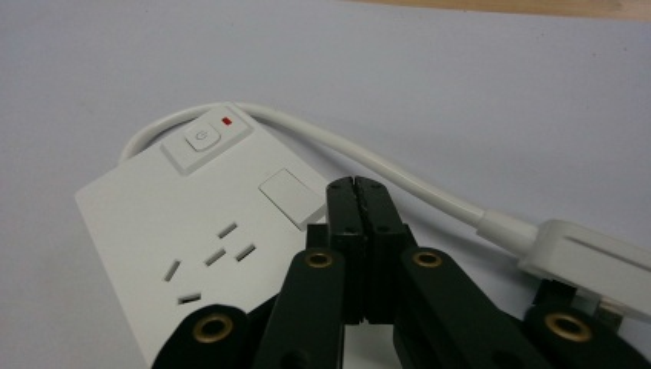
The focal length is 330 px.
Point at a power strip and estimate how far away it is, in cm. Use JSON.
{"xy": [185, 231], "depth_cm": 12.6}
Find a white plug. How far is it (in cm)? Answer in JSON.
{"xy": [591, 257], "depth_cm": 9.1}
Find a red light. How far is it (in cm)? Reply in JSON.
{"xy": [228, 120], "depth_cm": 16.0}
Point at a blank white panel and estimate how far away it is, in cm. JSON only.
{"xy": [292, 197], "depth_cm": 12.8}
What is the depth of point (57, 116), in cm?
23.2
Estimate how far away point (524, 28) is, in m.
0.221
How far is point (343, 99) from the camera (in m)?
0.201
